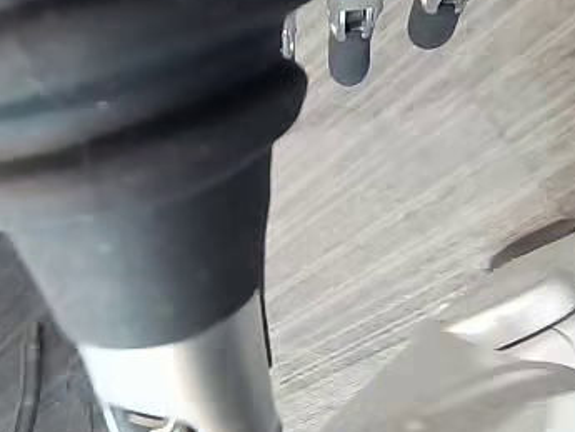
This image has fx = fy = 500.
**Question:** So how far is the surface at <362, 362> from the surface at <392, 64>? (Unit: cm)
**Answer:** 37.8 cm or so.

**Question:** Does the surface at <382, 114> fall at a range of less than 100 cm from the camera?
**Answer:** yes

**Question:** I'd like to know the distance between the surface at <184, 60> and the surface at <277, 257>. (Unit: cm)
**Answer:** 68.7 cm or so.

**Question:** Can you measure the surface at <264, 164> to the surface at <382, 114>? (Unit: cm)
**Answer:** The distance is about 59.6 cm.

